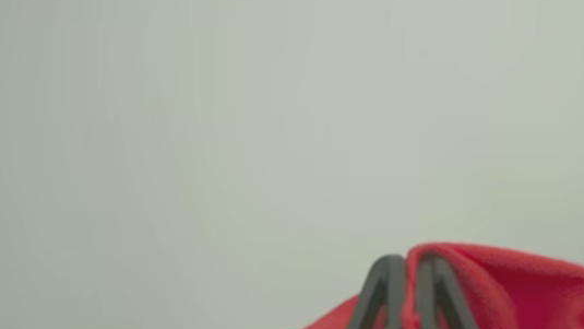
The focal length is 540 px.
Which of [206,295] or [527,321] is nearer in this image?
[527,321]

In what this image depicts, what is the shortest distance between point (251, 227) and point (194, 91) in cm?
16.2

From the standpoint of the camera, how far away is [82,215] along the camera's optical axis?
61.4 cm

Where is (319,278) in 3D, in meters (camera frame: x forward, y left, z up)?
(0.653, -0.033, -0.139)

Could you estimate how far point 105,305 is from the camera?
2.043 ft

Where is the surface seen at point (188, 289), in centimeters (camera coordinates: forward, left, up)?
(63.4, 11.3, -14.1)

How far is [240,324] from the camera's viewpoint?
0.644m

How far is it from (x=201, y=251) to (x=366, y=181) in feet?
0.670

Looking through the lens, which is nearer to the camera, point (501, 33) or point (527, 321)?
point (527, 321)

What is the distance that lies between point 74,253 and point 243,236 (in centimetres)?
17.1

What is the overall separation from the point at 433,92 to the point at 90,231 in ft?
1.362

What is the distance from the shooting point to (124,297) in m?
0.625

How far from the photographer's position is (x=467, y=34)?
649mm

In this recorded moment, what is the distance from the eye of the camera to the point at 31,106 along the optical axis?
0.599 meters

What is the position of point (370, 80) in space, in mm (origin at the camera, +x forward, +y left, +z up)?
(641, -93, 100)

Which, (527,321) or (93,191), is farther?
(93,191)

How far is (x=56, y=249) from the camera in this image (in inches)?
24.13

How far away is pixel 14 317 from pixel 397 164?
1.449 feet

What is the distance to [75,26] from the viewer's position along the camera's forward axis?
1.959ft

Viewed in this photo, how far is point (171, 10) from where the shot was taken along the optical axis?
1.990 ft

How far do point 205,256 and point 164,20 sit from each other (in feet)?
0.841
